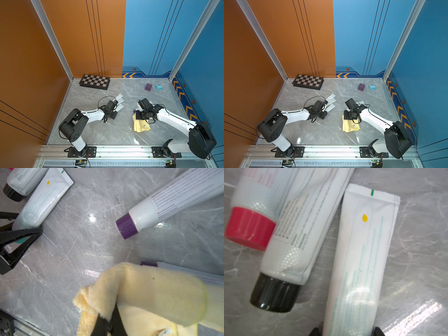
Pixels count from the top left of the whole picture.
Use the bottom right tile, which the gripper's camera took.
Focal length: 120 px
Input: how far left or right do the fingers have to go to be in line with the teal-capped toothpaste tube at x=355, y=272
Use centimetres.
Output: Right: 0.5 centimeters.
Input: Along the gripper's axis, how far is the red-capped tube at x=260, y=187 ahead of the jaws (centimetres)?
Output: Approximately 3.2 centimeters.
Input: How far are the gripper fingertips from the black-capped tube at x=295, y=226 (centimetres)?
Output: Approximately 8.6 centimeters.
